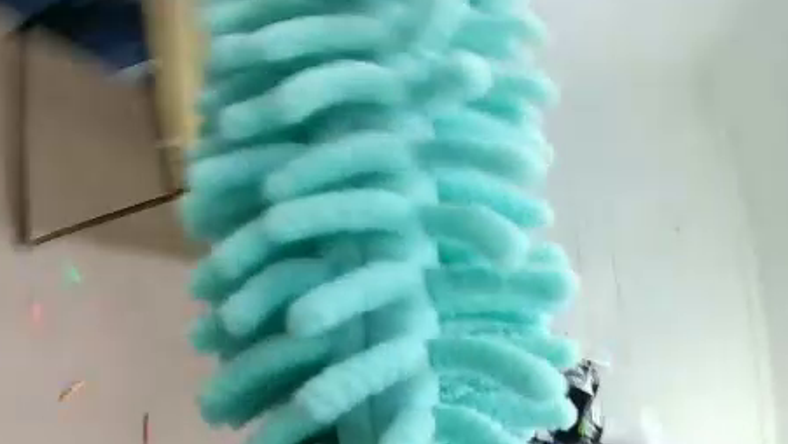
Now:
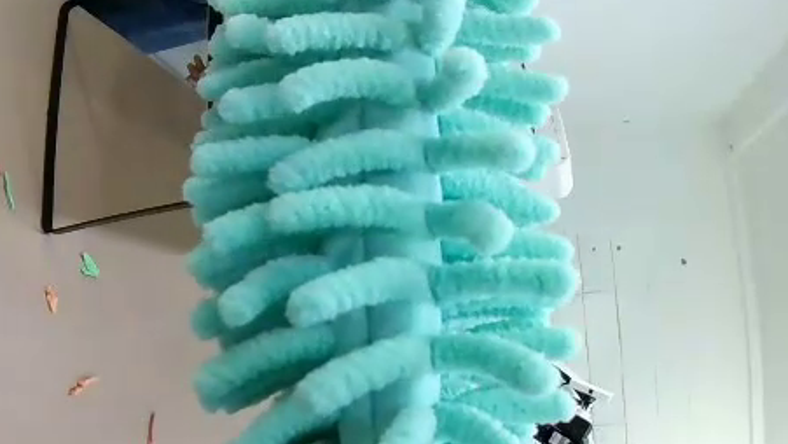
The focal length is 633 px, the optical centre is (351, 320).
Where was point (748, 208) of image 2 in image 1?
[740, 174]
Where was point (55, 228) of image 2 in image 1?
[32, 239]
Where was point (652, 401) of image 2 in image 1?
[658, 373]
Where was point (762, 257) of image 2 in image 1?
[758, 222]
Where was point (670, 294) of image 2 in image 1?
[668, 265]
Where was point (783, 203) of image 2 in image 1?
[775, 167]
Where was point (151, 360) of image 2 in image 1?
[139, 364]
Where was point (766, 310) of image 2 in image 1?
[765, 275]
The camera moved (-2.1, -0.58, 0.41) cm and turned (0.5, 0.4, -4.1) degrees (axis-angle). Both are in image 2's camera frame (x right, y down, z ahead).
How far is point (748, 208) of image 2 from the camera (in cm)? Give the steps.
Same point in image 1: (740, 174)
Lens distortion: too large to triangulate
Depth ≈ 304.5 cm
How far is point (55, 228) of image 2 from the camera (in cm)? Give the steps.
Same point in image 1: (32, 239)
Lens distortion: too large to triangulate
Depth ≈ 46.1 cm
